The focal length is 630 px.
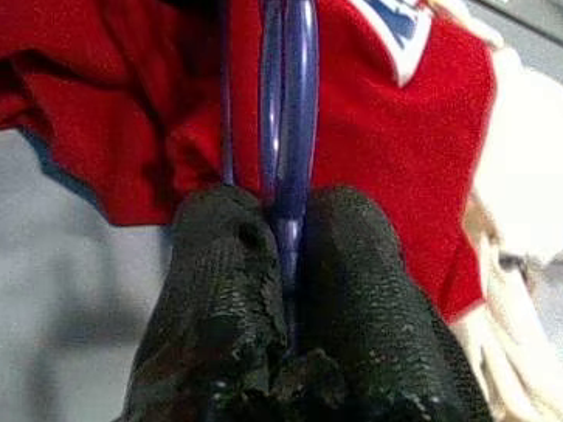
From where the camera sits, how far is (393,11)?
0.22 m

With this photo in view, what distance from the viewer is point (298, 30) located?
0.08 meters

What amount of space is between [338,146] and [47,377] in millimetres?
112

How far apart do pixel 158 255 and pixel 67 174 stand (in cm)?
4.6

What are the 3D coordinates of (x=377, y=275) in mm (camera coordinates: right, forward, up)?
(11, 74, -7)

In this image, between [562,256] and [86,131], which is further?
[562,256]

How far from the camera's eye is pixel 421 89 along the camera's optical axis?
0.704 ft

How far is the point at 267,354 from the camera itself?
64 millimetres

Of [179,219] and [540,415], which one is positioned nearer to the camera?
[179,219]

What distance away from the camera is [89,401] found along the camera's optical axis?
6.83 inches

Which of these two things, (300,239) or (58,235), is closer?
(300,239)

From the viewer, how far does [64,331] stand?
7.25 inches

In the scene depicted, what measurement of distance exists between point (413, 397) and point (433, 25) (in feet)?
0.64

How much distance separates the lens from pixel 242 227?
0.264ft

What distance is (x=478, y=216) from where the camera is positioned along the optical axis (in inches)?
10.68

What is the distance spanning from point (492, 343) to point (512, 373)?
0.038ft

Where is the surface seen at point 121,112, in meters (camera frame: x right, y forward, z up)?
(-0.056, 0.215, 0.034)

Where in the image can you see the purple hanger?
[293, 67]
